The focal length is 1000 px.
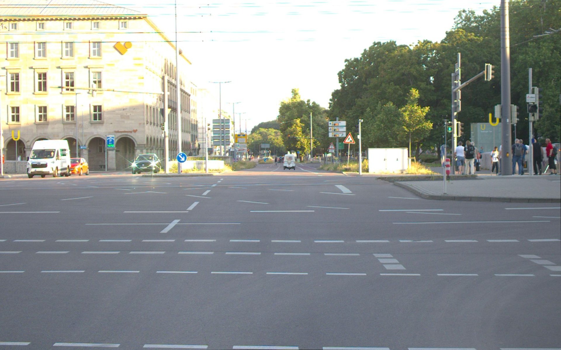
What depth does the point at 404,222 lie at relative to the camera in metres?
19.9

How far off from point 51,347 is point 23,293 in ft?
9.81

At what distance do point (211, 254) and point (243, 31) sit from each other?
22.2 m

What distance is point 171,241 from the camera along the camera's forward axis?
16.4 metres

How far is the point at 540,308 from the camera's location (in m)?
10.1

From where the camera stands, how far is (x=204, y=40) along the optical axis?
3862 centimetres

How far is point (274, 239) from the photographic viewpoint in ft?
55.2

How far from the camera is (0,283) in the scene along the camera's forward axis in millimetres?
11397

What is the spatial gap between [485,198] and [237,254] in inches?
483

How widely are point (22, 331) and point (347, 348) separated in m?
2.77

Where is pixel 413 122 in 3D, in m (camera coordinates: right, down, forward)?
(9.76, -3.54, 72.68)

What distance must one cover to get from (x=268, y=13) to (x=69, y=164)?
120 ft

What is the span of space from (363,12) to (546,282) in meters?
28.1

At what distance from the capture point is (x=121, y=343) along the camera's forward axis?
802cm

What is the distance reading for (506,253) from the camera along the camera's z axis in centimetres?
1498

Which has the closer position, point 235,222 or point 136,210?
point 235,222

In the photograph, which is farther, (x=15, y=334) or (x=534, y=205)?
(x=534, y=205)

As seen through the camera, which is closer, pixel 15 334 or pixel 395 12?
pixel 15 334

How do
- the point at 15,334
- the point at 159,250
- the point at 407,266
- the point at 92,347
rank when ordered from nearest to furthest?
the point at 92,347
the point at 15,334
the point at 407,266
the point at 159,250

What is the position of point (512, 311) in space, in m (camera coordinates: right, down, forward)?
(2.31, 1.38, 9.90)

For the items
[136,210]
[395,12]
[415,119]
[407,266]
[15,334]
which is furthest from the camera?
[415,119]

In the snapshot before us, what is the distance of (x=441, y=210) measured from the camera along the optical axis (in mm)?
22807

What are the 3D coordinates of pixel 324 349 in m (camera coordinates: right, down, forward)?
(0.36, 1.41, 7.95)
